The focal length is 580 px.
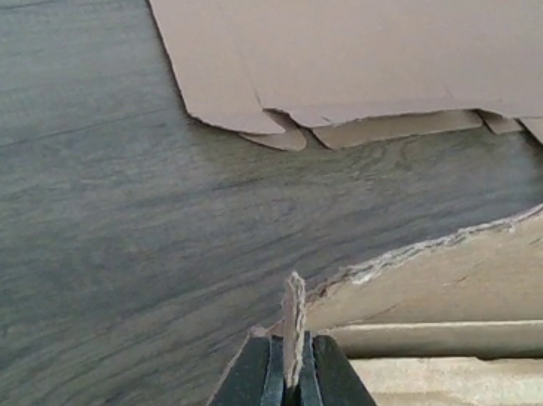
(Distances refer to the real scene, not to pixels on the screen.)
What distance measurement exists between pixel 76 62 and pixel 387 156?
0.245m

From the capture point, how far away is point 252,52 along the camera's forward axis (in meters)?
0.477

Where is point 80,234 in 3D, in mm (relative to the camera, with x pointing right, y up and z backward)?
(-110, -18, -342)

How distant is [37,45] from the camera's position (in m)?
0.425

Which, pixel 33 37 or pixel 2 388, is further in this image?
pixel 33 37

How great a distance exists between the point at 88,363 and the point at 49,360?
0.73 inches

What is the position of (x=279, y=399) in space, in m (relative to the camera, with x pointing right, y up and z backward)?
(0.001, -0.024, -0.072)

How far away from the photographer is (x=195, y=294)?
0.338 meters

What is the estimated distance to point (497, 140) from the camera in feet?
1.645

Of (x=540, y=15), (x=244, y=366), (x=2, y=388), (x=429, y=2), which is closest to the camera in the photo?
(x=244, y=366)

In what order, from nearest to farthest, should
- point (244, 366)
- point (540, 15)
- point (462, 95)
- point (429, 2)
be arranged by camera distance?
point (244, 366)
point (462, 95)
point (429, 2)
point (540, 15)

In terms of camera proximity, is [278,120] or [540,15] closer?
[278,120]

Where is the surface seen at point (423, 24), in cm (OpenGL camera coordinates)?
(15.5, 18.2, -57.7)

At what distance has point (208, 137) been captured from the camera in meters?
0.414

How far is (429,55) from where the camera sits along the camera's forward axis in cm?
54.4

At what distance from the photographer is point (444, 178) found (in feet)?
1.483

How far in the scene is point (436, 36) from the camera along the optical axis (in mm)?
571

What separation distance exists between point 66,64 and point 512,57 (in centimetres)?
43.6

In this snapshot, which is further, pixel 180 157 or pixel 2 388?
pixel 180 157

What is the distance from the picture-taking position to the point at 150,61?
44.5 cm

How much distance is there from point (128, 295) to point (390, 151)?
234mm

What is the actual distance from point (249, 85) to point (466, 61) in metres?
0.238

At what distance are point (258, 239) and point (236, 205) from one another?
28mm
